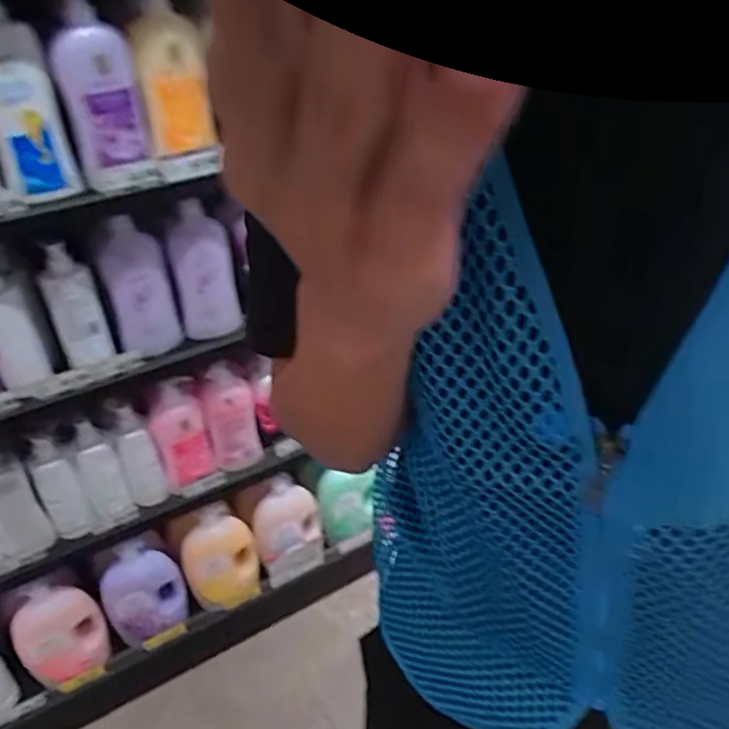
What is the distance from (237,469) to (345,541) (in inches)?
15.19

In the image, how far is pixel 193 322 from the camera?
113.8 cm

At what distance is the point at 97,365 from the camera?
106.2cm

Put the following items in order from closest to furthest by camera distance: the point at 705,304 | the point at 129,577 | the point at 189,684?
the point at 705,304 < the point at 129,577 < the point at 189,684

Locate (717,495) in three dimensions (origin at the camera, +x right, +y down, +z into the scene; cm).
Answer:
(14.8, 5.6, 27.1)

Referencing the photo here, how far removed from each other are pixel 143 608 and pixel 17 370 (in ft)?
1.998

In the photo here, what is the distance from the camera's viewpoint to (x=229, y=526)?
1404 millimetres

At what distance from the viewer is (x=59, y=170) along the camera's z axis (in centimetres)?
91.5

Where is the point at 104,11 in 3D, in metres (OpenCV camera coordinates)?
(-0.351, -0.474, 0.872)

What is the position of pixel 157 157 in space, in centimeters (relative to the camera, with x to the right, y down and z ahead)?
(-31.8, -31.4, 97.4)

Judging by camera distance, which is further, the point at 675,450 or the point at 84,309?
the point at 84,309

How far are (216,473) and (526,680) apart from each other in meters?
0.985

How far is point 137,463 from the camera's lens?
3.996 feet

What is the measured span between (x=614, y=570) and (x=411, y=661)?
228mm

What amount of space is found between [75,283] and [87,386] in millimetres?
191

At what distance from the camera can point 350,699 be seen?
1.404 m

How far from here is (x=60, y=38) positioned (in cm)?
84.7

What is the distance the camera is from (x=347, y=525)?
1.555m

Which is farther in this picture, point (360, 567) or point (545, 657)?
point (360, 567)

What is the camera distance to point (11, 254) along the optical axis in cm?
95.0

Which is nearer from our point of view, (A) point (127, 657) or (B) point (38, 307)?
(B) point (38, 307)

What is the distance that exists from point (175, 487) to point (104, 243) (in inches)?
20.20

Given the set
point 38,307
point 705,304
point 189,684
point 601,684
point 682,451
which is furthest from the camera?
point 189,684
